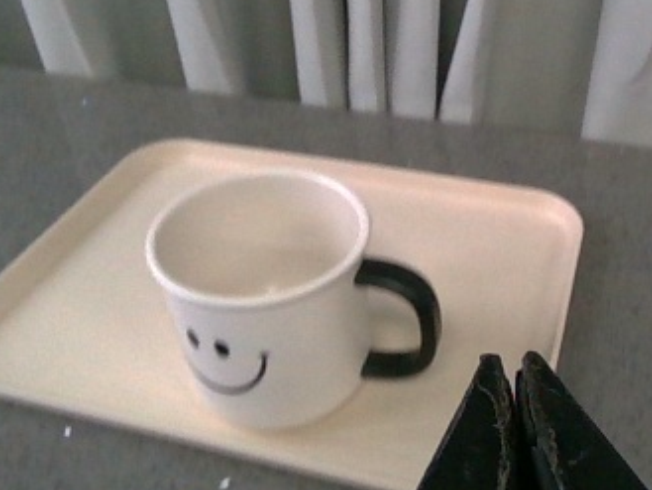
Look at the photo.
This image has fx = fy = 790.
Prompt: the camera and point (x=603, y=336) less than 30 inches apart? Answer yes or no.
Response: yes

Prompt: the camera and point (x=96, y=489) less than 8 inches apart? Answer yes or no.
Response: no

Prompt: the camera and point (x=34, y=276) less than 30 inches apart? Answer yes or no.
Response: yes

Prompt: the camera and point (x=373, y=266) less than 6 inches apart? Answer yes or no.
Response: no

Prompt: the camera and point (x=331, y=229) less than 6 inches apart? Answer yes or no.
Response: no

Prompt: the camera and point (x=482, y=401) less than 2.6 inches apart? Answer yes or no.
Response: no

